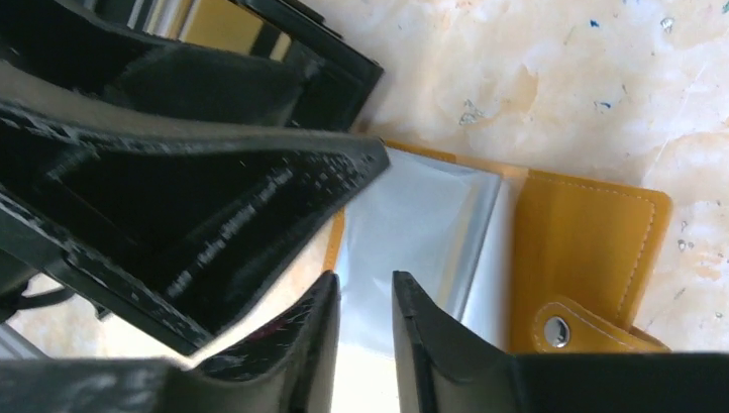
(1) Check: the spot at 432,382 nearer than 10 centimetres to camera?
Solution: yes
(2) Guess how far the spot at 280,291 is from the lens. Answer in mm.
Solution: around 273 millimetres
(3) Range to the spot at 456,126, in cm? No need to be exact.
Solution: around 21 centimetres
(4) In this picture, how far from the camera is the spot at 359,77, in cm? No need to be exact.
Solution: around 23 centimetres
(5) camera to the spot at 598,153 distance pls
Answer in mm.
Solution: around 173 millimetres
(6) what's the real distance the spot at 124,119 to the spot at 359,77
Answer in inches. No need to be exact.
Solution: around 6 inches
